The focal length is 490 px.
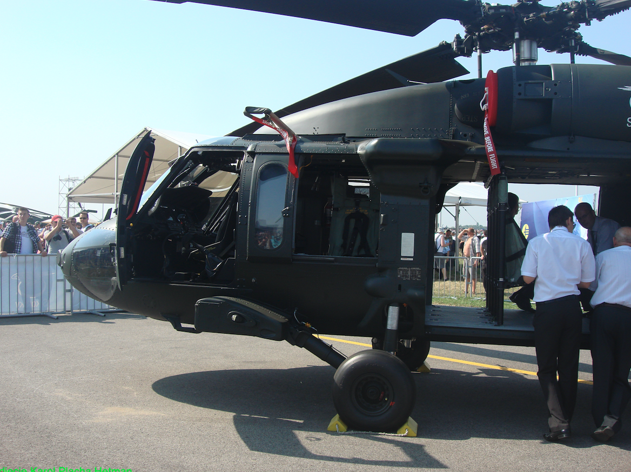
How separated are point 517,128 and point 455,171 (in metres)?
1.08

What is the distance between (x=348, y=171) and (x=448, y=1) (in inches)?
81.5

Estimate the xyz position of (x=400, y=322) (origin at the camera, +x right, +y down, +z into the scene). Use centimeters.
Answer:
(86, 88, 499)

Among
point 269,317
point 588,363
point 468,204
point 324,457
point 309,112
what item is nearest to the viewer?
point 324,457

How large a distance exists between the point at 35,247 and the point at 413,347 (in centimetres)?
896

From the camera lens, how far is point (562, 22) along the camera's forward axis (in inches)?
191

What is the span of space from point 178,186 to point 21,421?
10.1 ft

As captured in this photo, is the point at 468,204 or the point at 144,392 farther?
the point at 468,204

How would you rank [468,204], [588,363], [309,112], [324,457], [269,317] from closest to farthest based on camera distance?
[324,457]
[269,317]
[309,112]
[588,363]
[468,204]

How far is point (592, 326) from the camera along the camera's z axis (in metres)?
4.52

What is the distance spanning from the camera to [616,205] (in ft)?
22.1

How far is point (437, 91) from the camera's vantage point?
16.9 feet

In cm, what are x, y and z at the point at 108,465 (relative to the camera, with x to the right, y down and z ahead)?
(-154, 171, 367)

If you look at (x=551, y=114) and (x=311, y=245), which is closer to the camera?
(x=551, y=114)

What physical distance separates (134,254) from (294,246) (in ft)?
6.24

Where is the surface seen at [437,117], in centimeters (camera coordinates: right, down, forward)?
(126, -123, 511)

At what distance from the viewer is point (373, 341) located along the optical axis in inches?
255

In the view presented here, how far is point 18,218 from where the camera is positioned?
1094 cm

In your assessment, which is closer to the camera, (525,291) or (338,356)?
(338,356)

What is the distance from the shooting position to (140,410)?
16.0ft

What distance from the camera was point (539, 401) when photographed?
18.1 feet

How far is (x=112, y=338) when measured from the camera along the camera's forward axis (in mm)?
8256

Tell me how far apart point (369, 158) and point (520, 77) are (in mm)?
1708
